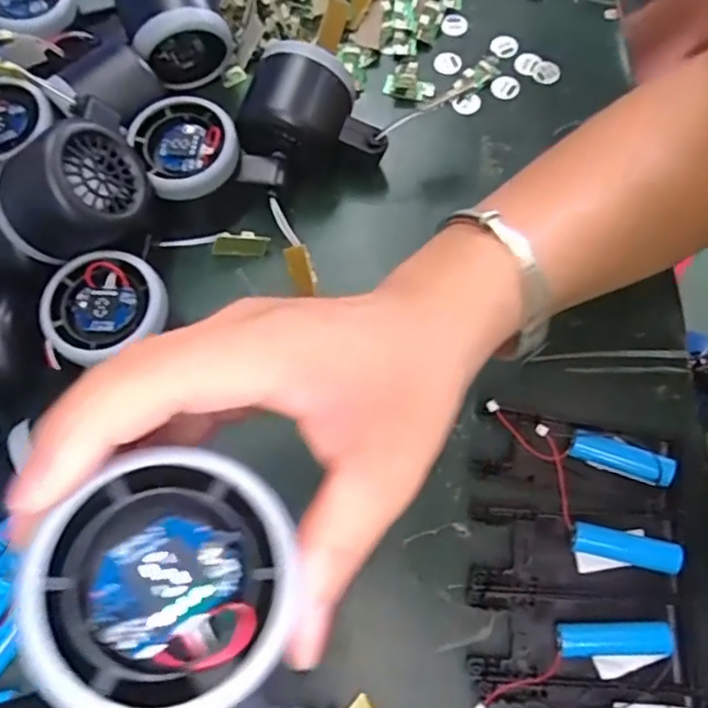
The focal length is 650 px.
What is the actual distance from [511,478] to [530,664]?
0.284 feet

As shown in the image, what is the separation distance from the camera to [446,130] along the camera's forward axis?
407mm

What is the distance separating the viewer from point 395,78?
40.2 cm

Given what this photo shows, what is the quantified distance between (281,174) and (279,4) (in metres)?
0.124

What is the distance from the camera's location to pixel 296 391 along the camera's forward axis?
6.09 inches

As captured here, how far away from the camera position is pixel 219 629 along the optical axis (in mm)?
143

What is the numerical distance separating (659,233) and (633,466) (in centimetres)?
11.6

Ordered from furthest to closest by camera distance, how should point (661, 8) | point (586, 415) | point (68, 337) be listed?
point (661, 8) > point (586, 415) > point (68, 337)

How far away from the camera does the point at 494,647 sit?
300 millimetres

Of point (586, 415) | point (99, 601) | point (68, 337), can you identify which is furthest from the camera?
point (586, 415)

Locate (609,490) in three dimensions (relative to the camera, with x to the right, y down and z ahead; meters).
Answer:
(0.129, 0.069, 0.327)

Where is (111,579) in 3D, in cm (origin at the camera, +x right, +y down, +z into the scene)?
(-5.2, 4.8, 13.8)

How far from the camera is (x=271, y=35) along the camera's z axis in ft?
1.336

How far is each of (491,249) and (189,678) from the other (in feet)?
0.516

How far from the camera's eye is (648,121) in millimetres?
264

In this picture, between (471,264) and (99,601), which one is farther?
(471,264)

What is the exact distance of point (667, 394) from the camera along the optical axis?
341 millimetres

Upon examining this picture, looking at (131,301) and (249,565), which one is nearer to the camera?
(249,565)

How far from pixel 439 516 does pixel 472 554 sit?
0.080ft

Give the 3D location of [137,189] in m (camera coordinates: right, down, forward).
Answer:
(-0.107, -0.081, 0.318)

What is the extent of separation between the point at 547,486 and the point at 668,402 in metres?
0.079

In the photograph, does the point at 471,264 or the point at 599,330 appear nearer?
the point at 471,264

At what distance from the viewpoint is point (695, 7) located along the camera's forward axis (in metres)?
0.461
